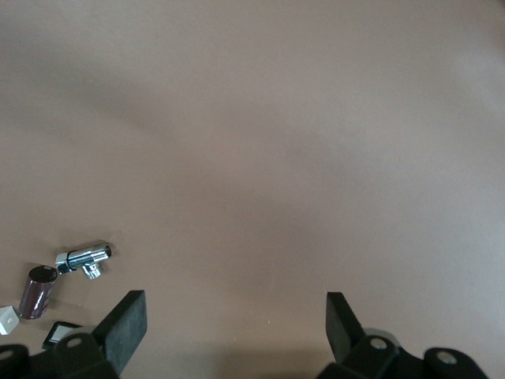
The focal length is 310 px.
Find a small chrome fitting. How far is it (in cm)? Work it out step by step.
Pixel: (84, 259)
Edges: (58, 271), (109, 257)
Size in the image = √((109 - 58)² + (271 - 257)²) = 53 px
Real size ≈ 5.9 cm
Depth = focal length · real size / size in the image = 310 · 5.9 / 53 = 34.5 cm
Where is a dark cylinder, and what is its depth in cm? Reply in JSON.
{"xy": [36, 291], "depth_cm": 35.8}
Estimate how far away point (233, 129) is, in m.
0.340
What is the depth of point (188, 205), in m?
0.369
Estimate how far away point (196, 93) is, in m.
0.320
